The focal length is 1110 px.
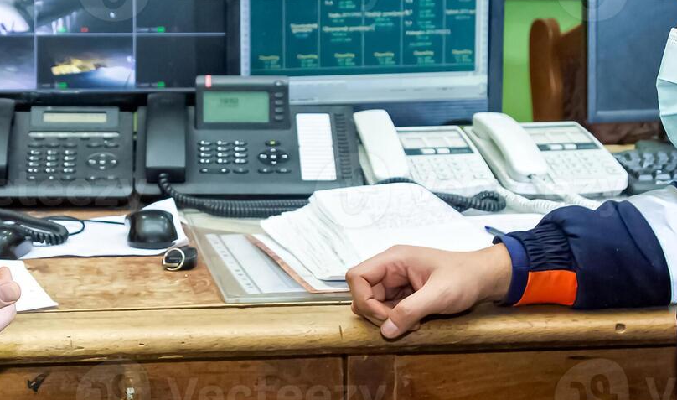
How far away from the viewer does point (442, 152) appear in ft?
5.30

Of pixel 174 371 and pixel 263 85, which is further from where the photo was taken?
pixel 263 85

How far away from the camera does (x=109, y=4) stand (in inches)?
65.6

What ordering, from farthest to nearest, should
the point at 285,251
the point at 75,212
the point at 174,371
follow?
the point at 75,212
the point at 285,251
the point at 174,371

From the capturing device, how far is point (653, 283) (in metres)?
1.15

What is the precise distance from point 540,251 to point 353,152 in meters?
0.48

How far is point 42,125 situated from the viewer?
1.56m

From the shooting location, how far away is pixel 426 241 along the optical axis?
4.09 feet

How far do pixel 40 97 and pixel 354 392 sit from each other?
82 cm

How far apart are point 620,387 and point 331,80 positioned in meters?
0.74

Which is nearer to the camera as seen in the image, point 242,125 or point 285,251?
point 285,251

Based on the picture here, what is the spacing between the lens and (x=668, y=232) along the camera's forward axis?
1185mm

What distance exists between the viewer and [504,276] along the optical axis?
113 centimetres

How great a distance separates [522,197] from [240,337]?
0.61 metres

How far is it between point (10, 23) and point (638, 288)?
1.00 metres

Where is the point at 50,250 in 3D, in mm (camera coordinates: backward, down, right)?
(-1278, 60, -339)

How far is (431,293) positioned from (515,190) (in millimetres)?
528

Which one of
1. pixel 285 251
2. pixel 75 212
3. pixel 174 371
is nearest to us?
pixel 174 371

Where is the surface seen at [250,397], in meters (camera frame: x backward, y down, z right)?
(-1.07, 0.19, -0.09)

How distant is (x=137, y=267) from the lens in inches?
48.4

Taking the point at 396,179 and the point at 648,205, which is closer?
the point at 648,205

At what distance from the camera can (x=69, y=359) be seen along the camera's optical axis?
1.00 m

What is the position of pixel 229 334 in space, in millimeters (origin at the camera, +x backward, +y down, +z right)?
(-1026, 125, -102)
